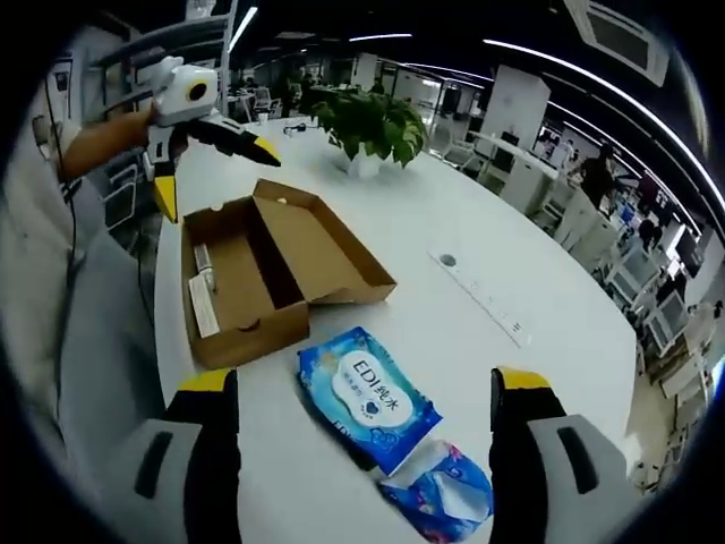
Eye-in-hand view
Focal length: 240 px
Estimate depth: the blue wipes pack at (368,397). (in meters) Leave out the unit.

0.247

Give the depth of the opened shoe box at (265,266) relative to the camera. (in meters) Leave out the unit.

0.417

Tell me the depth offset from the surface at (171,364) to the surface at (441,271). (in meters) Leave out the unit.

0.231

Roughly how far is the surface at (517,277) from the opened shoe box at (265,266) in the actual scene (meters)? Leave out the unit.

0.574

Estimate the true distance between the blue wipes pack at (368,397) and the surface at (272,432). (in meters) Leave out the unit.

0.132

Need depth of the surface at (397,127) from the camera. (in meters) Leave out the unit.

0.588

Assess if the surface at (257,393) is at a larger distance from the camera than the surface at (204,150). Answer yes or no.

No

